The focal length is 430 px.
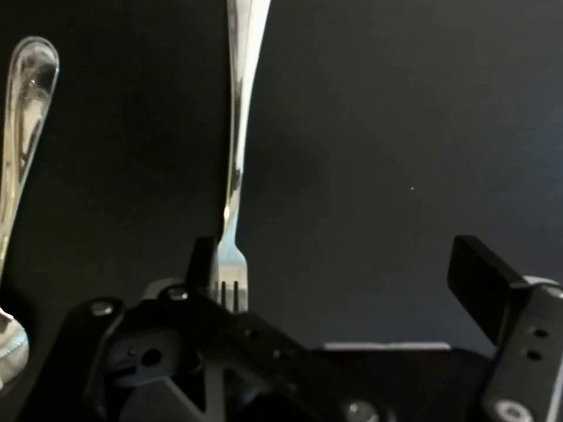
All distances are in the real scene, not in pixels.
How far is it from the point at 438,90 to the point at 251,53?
10.0cm

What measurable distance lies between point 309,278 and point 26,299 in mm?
140

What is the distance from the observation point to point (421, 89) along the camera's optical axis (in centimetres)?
22.2

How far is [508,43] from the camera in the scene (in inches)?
9.02

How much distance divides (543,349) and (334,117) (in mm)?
146

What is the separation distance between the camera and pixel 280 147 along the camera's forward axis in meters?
0.21

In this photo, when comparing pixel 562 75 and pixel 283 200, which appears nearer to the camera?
pixel 283 200

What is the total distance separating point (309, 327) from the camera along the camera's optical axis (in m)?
0.24

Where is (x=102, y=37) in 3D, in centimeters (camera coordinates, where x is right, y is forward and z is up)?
(-7.3, 17.3, 7.1)

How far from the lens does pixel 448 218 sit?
250 millimetres

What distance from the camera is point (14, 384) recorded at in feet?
0.67

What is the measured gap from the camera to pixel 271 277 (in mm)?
228

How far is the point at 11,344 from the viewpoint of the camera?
0.19 m

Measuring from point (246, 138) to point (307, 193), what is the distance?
0.04m

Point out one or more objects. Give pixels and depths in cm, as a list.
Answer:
- fork (237, 129): 19.9 cm
- spoon (13, 158): 17.4 cm

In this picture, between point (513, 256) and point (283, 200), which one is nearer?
point (283, 200)

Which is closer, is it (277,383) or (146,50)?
(277,383)

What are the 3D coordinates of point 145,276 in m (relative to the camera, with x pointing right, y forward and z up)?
(-0.067, 0.207, -0.032)
